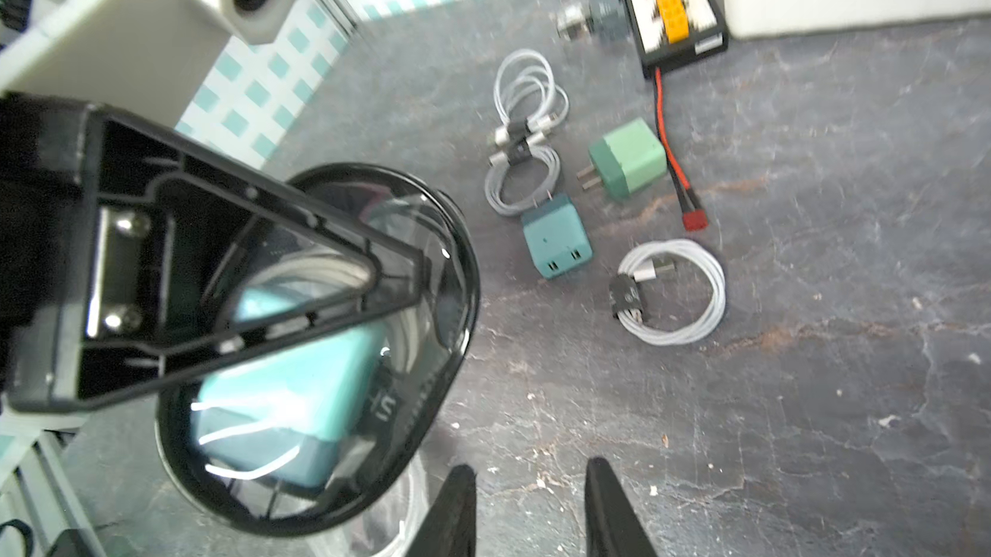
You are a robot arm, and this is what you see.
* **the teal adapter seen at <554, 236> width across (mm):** 41
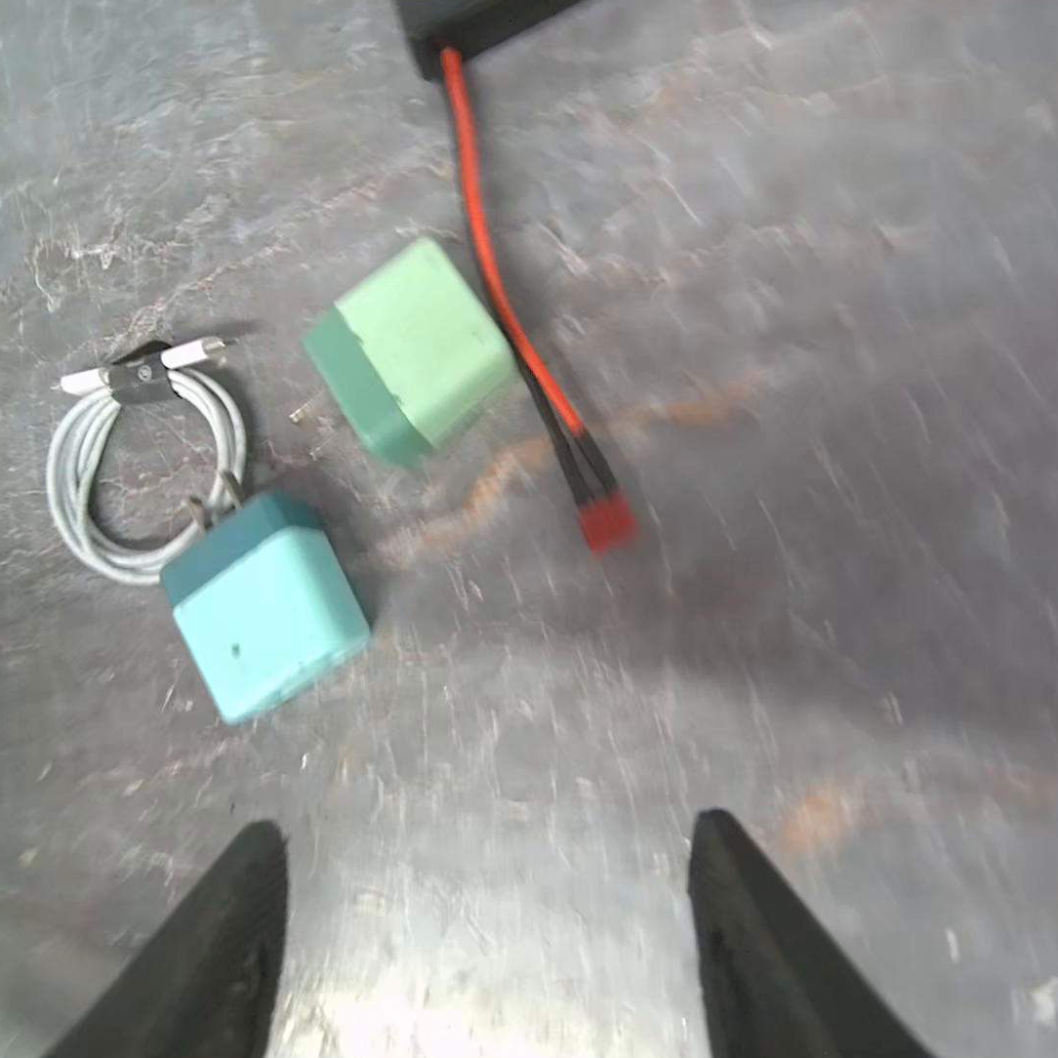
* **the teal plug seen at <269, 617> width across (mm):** 45
